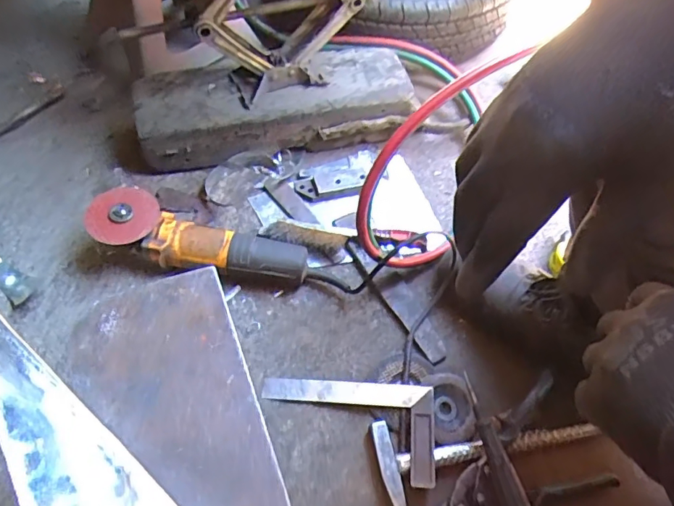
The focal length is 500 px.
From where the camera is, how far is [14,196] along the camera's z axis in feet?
2.437

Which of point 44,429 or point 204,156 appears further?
point 204,156

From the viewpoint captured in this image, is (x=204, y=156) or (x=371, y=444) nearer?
(x=371, y=444)

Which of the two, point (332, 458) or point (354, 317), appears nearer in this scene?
point (332, 458)

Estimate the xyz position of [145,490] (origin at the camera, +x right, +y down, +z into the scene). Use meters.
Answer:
(-0.112, 0.139, 0.292)

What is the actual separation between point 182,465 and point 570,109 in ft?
1.045

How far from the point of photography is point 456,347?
2.207 feet

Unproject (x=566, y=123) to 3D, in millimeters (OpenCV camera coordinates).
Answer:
(105, -59, 228)

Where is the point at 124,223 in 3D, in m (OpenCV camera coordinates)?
(-0.267, -0.037, 0.626)

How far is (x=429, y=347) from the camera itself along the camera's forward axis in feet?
2.170

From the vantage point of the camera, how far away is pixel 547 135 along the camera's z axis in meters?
0.230

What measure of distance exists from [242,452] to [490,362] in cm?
39.6

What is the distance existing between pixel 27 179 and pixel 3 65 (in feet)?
0.723

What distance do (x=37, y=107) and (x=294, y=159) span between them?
1.397 feet

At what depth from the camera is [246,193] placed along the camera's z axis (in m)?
0.793

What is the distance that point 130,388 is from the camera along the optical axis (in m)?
0.367

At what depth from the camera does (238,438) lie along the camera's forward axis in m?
0.354

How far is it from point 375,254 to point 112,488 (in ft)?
1.344

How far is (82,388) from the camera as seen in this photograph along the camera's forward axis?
36.3cm

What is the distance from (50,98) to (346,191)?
507mm

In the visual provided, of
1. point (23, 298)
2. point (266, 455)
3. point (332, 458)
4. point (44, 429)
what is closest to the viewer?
point (44, 429)

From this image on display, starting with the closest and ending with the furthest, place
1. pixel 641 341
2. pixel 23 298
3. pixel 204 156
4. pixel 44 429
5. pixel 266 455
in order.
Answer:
pixel 641 341 → pixel 44 429 → pixel 266 455 → pixel 23 298 → pixel 204 156

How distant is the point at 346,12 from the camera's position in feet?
2.377
